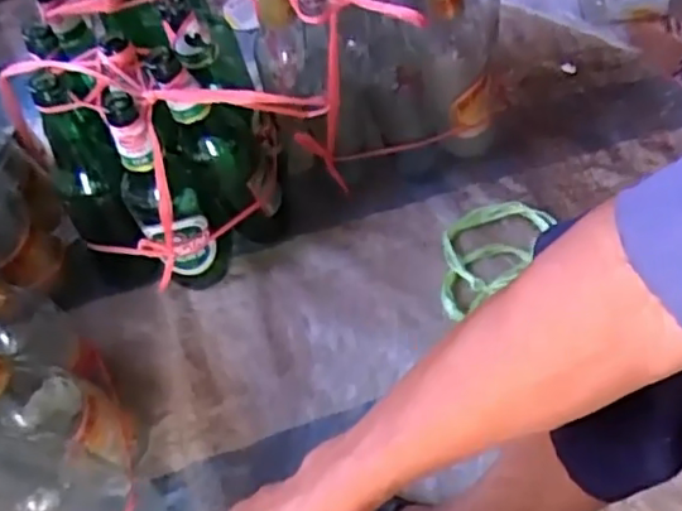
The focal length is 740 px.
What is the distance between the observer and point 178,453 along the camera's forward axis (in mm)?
725

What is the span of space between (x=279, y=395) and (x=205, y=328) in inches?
4.39

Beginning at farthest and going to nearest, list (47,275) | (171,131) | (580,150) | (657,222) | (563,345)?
(580,150), (47,275), (171,131), (563,345), (657,222)

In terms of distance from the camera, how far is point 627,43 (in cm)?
94.6

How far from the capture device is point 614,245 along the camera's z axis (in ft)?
0.94

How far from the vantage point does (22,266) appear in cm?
75.0

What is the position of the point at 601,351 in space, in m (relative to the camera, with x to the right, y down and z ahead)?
(0.112, 0.041, 0.306)

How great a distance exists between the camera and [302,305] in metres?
0.79

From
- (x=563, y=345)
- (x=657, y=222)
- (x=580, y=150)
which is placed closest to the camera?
(x=657, y=222)

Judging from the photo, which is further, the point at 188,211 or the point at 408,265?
the point at 408,265

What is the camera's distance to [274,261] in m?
0.83

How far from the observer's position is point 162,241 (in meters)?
0.73

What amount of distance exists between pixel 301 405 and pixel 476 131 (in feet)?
1.16

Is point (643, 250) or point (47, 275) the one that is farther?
point (47, 275)

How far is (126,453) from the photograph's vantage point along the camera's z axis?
2.239ft

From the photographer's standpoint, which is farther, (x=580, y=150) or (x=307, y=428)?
(x=580, y=150)

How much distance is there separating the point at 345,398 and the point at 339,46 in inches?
13.62

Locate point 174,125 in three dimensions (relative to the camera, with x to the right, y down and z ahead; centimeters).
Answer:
(-15.0, -11.9, 69.3)

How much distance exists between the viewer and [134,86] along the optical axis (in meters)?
0.64

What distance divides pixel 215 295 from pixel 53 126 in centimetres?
23.6

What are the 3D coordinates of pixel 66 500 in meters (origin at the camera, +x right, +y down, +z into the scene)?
(-0.196, 0.176, 0.561)

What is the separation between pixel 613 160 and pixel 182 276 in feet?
1.68

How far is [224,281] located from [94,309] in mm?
137
